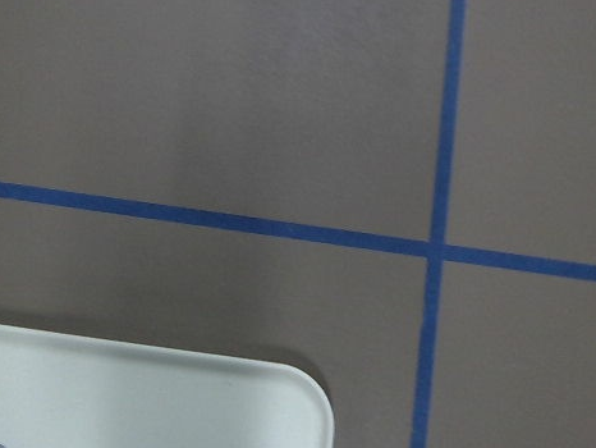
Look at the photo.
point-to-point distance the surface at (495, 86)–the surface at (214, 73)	18.2 cm
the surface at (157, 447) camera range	35.8 cm
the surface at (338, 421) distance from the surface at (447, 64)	23.6 cm
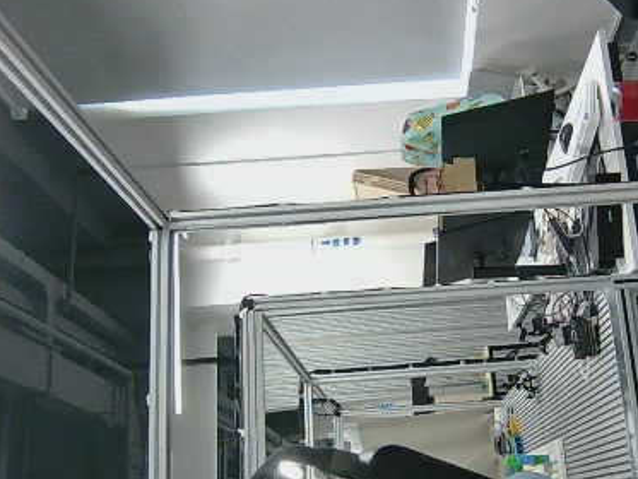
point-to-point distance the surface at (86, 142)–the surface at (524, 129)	136.3 cm
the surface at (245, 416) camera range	197.8 cm
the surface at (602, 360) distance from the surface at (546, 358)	83.6 cm
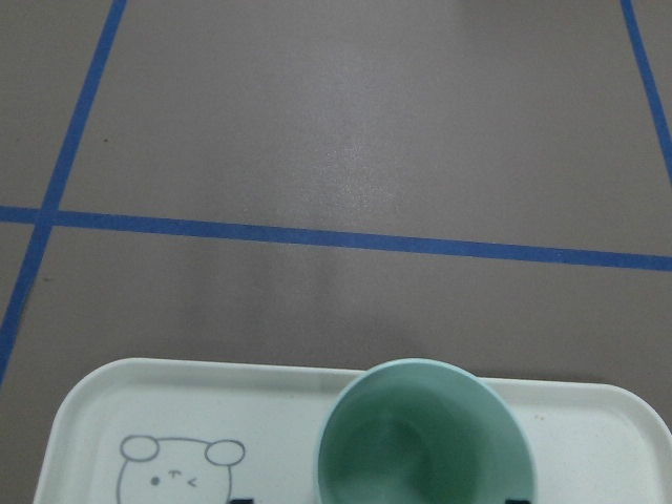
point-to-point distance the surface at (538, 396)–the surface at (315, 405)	13.7 cm
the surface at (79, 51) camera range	34.1 cm
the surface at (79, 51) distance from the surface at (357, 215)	22.9 cm
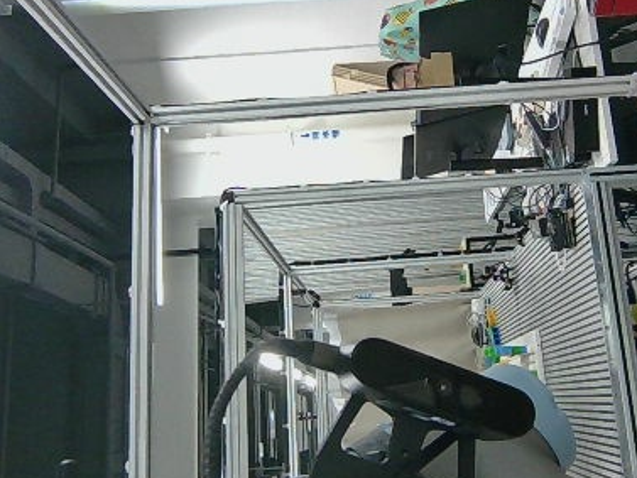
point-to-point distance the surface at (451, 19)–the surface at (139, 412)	133.2 cm
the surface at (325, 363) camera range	34.4 cm
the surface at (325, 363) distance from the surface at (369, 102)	112.4 cm
